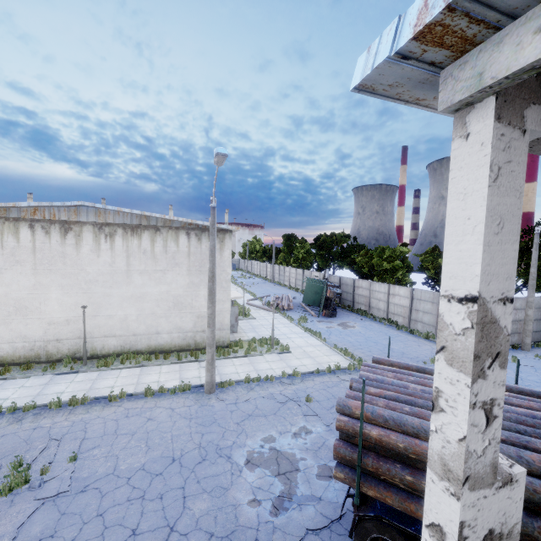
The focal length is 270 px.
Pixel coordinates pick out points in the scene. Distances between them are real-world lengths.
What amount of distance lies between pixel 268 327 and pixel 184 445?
1483 centimetres

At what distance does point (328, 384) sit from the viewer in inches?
543

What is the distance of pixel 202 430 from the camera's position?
9.95 metres

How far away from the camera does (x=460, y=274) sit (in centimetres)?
207

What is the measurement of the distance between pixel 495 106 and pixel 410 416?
5318 mm

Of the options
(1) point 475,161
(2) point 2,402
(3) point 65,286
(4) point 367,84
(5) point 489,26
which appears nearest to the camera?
(5) point 489,26

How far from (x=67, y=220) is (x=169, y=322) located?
8050mm

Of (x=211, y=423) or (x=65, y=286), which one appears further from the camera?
(x=65, y=286)

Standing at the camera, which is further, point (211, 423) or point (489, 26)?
point (211, 423)

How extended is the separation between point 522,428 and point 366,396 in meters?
2.67

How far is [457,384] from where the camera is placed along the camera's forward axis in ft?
6.82

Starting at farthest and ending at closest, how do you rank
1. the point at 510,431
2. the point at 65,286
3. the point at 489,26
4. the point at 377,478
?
the point at 65,286 → the point at 377,478 → the point at 510,431 → the point at 489,26

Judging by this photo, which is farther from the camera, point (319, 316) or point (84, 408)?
point (319, 316)

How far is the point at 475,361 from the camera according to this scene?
1.98 meters

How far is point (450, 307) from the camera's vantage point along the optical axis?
7.03ft

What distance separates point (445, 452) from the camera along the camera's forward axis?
7.13ft

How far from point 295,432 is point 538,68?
11.1m

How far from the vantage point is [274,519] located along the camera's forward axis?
263 inches

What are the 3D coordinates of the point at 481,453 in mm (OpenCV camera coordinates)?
(1623, 1409, 2082)

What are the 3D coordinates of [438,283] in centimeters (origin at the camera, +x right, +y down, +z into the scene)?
(1580, 123, 2547)

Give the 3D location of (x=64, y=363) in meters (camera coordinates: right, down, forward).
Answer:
(-11.63, 5.23, 15.28)

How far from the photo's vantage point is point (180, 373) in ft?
47.5

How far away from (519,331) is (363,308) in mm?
13258
